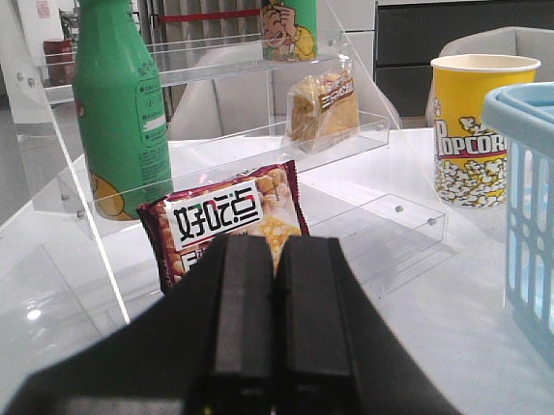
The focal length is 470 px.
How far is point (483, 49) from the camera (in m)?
1.124
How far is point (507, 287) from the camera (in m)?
0.405
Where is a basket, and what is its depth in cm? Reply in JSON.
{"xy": [538, 116], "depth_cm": 30.3}
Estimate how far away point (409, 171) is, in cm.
72.9
